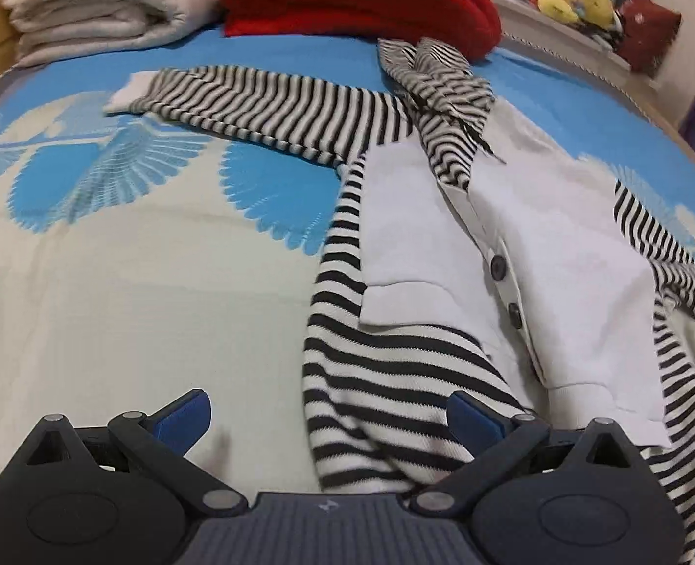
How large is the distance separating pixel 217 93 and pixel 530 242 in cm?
38.2

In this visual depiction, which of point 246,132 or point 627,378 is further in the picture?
point 246,132

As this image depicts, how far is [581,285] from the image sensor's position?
247mm

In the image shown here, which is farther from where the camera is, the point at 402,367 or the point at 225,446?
the point at 402,367

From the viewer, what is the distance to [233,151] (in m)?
0.321

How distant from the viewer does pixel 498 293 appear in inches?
9.39

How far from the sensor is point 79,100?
1.282 feet

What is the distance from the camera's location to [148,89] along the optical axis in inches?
15.03

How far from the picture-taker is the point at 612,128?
60.5cm

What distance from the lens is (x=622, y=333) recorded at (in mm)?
230

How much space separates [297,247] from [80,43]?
796mm

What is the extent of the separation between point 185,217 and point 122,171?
0.345 feet

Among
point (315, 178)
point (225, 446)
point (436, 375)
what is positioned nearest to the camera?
point (225, 446)

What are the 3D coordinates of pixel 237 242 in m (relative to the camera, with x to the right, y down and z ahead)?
(-0.078, -0.029, 0.251)

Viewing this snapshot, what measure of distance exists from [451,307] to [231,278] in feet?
0.465

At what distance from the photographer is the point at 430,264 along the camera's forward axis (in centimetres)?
23.4

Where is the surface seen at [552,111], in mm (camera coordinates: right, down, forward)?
(385, -324, 551)

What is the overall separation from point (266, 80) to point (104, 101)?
24.0 cm

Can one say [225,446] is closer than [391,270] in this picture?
Yes

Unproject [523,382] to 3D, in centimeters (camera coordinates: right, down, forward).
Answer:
(11.5, 6.2, 21.0)

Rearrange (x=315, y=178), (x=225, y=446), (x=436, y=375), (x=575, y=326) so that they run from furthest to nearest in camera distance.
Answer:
(x=315, y=178) → (x=575, y=326) → (x=436, y=375) → (x=225, y=446)

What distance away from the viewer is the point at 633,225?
354 mm

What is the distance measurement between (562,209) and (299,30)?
588 mm
